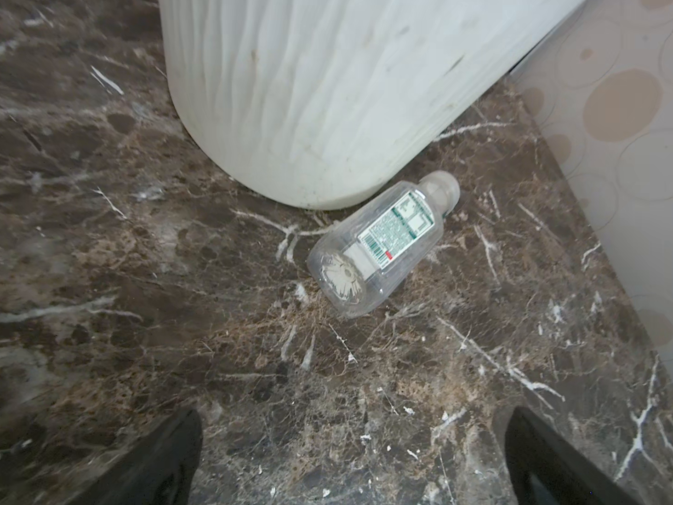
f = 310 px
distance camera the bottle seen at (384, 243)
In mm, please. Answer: 205
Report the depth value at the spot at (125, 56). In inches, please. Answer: 9.7
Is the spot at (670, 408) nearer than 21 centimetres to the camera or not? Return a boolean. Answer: False
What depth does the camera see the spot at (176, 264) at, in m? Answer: 0.205
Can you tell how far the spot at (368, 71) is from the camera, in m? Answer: 0.143
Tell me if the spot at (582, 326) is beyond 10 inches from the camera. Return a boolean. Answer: True
